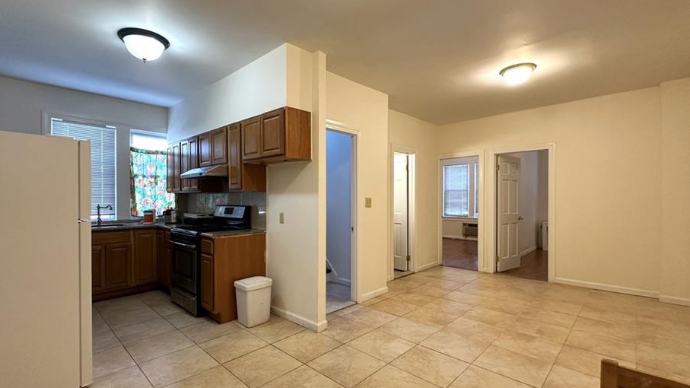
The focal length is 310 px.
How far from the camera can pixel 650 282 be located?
431 cm

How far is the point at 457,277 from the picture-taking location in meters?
5.31

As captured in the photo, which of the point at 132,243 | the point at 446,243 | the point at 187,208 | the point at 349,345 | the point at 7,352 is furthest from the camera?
the point at 446,243

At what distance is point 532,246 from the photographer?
828cm

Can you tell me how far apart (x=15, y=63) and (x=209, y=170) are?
7.98ft

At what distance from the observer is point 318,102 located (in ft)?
10.3

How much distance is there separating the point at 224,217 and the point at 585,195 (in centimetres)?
524

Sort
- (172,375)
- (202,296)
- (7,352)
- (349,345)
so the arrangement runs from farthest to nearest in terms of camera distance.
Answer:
(202,296)
(349,345)
(172,375)
(7,352)

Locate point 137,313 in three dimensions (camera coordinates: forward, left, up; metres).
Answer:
(3.54, 2.47, -1.41)

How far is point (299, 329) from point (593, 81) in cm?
464

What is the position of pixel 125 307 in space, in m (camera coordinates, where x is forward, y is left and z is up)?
(3.71, 2.74, -1.42)

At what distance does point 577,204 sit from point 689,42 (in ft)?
7.79

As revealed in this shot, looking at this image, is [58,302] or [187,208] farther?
[187,208]

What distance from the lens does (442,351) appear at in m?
2.75

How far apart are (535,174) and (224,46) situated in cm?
844

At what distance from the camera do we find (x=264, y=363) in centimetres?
248

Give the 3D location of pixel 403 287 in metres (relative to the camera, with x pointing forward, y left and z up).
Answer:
(4.70, -0.87, -1.40)

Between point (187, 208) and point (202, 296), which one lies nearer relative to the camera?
point (202, 296)

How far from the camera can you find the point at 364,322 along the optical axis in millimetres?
3367

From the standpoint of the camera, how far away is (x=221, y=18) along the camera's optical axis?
2.58 m

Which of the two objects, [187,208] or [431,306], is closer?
[431,306]

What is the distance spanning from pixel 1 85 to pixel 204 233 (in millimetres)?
3348

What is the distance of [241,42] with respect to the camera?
300 cm
